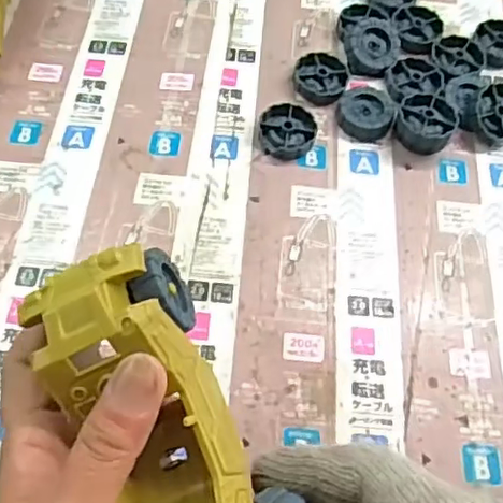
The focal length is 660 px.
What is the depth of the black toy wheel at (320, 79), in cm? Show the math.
Edge pixels: (292, 78), (348, 78)
Real size ≈ 4.0 cm
Apparent size = 348 - 292 = 56 px
Depth = focal length · real size / apparent size = 660 · 4.0 / 56 = 47.1 cm
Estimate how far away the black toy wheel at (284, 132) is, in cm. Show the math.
Edge pixels: (257, 132), (317, 132)
Real size ≈ 4.0 cm
Apparent size = 317 - 257 = 60 px
Depth = focal length · real size / apparent size = 660 · 4.0 / 60 = 44.0 cm
